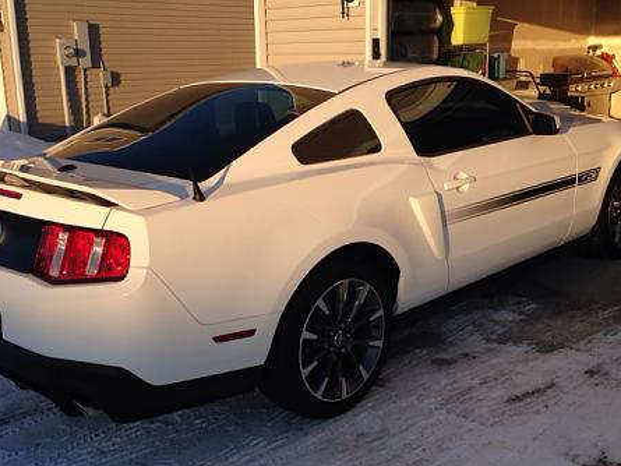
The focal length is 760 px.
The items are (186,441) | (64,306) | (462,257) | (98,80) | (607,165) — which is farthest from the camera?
(98,80)

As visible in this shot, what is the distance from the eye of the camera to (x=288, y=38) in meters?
9.03

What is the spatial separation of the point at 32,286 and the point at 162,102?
5.30ft

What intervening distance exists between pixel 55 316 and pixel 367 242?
140cm

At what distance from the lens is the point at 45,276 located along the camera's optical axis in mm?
2827

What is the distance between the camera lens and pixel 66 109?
1371 centimetres

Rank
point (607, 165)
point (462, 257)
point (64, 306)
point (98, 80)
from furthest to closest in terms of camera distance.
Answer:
point (98, 80) → point (607, 165) → point (462, 257) → point (64, 306)

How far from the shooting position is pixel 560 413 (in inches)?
136

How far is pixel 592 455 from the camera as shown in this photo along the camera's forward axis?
3.12 m

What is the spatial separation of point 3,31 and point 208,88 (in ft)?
34.3

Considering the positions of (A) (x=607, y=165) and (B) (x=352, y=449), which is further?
(A) (x=607, y=165)

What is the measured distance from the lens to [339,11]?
8332mm

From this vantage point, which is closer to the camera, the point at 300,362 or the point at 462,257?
the point at 300,362

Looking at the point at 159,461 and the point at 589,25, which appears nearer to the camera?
the point at 159,461

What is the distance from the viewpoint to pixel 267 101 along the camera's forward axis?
3.73 meters

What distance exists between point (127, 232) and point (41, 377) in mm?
652

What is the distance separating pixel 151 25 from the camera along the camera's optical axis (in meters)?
15.2

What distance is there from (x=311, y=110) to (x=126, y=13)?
1232 centimetres

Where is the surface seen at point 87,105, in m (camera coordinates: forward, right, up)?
(14.13, -4.18, 2.39)

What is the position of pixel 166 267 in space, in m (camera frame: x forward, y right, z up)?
(2.73, -0.52, -0.12)

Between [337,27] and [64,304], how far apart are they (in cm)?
635

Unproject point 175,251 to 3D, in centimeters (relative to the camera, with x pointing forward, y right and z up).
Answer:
(275, -49, -7)

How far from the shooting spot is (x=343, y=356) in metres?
3.45
